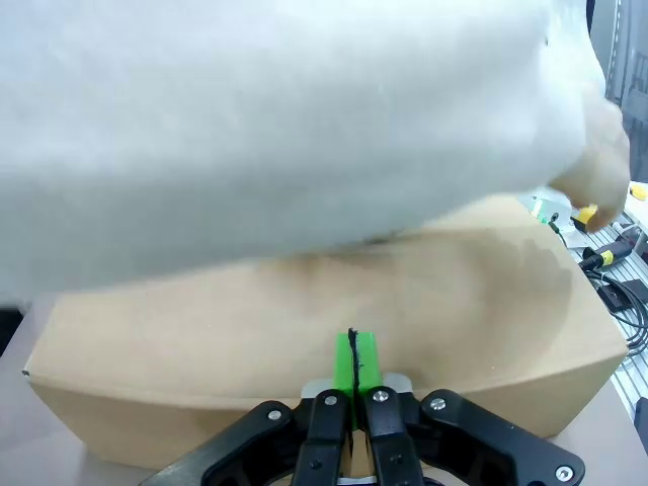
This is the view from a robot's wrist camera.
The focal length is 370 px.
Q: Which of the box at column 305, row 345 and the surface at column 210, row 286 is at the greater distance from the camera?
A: the surface at column 210, row 286
